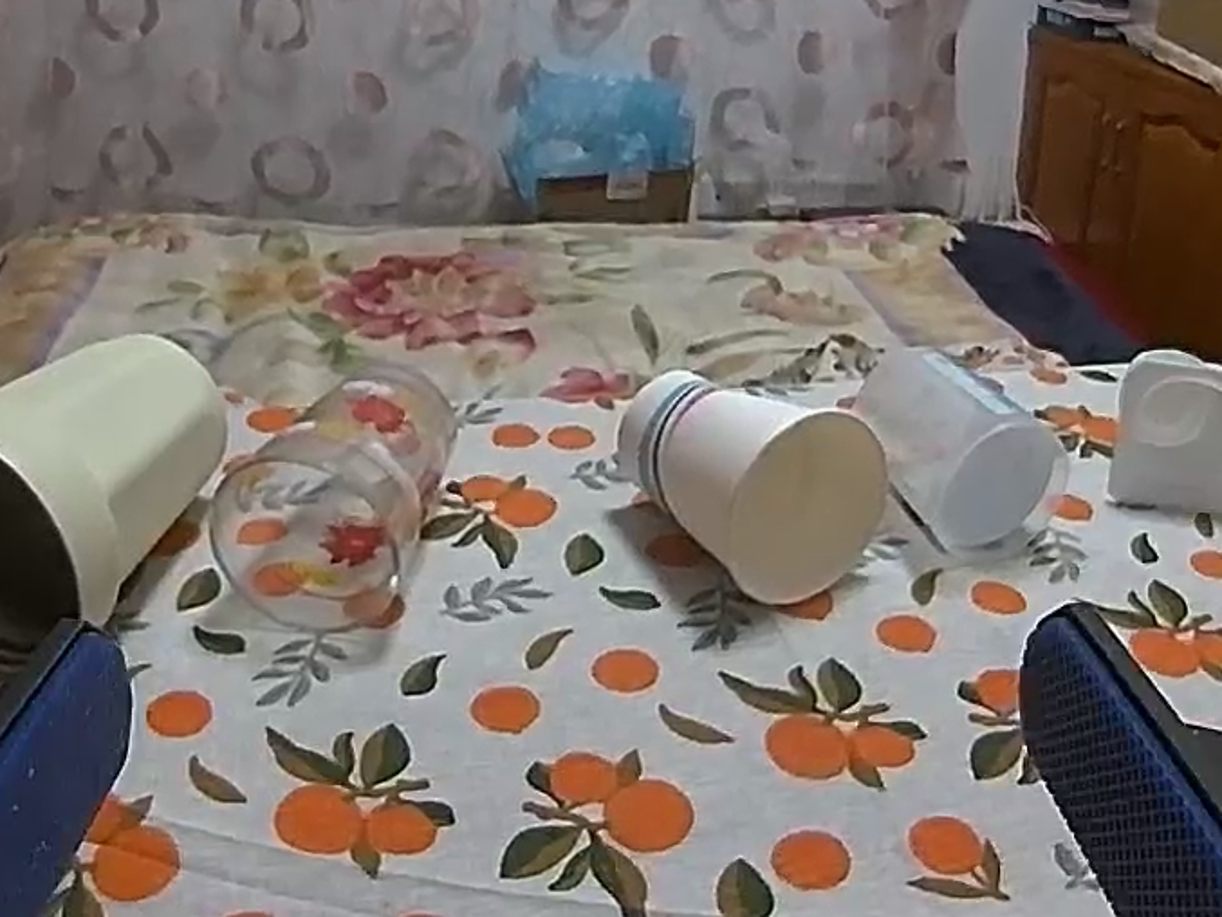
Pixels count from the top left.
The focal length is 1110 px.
Operator: Is the white paper cup @ [757, 484] narrow enough for the jaws at an opening of 8.9 cm? Reply YES or NO.
Robot: YES
Operator: In the picture, would the white paper cup @ [757, 484] be moved right or left to get to the square white cup @ [1186, 434]?
Robot: Right
Operator: Compared to the frosted plastic cup @ [961, 448], is the cream tumbler more to the left or to the right in this photo?
Robot: Left
Operator: Is the width of the frosted plastic cup @ [961, 448] larger than 10 cm? Reply YES or NO.
Robot: NO
